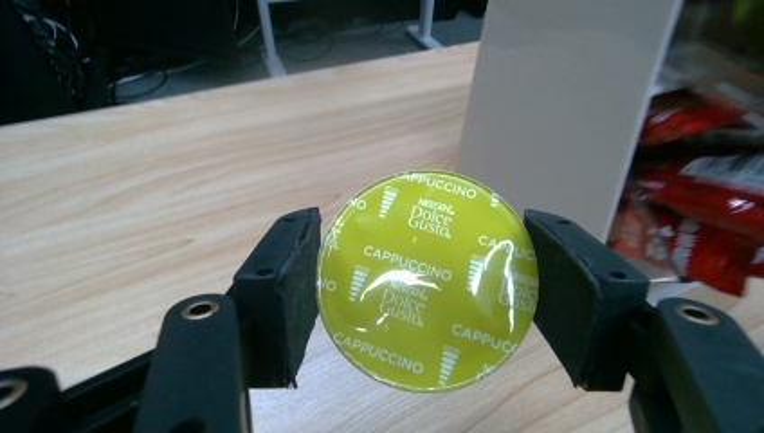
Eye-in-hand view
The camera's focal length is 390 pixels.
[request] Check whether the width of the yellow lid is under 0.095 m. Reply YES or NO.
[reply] YES
